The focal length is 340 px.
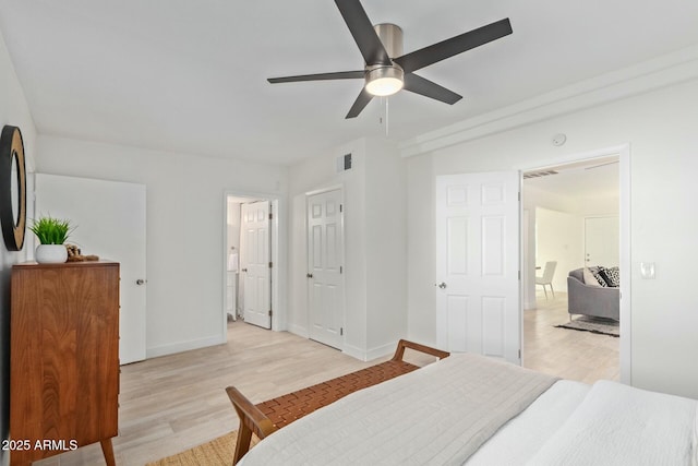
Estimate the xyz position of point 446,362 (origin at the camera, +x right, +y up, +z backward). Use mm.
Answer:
(572, -760, -2018)

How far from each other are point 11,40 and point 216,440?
2.72m

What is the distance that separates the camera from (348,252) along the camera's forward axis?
4.07 m

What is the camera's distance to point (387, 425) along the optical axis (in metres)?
1.32

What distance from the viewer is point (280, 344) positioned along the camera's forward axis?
4422mm

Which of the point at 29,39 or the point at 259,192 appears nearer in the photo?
the point at 29,39

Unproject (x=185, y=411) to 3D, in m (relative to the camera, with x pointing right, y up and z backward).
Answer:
(-1.26, -1.39, -2.67)

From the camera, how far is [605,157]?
2711mm

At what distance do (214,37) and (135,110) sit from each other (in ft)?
4.89

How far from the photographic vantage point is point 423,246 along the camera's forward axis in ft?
13.3

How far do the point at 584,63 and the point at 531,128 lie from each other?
2.61ft

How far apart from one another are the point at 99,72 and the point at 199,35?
95 centimetres

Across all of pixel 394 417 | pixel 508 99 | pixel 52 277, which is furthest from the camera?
pixel 508 99

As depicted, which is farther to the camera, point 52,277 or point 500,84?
point 500,84

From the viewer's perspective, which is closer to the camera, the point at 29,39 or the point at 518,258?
the point at 29,39

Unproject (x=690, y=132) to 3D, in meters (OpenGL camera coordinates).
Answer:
(2.28, 0.67, -2.30)

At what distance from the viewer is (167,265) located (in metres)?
4.16

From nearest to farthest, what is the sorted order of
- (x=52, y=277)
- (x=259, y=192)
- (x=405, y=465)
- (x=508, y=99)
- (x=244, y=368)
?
(x=405, y=465), (x=52, y=277), (x=508, y=99), (x=244, y=368), (x=259, y=192)

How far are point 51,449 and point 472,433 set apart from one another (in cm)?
212

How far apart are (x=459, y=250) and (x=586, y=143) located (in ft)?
4.60

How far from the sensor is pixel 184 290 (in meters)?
4.28

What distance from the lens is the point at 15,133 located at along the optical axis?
2.05 metres

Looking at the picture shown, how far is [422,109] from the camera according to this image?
312cm
